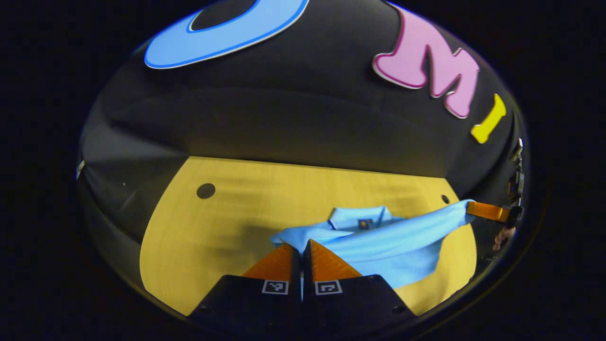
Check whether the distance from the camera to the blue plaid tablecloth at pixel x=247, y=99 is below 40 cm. Can't see any blue plaid tablecloth.
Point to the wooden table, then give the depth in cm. x=213, y=227, 26.8 cm
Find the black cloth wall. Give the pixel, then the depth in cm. x=303, y=128, 27.8 cm
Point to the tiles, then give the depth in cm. Tiles not visible.
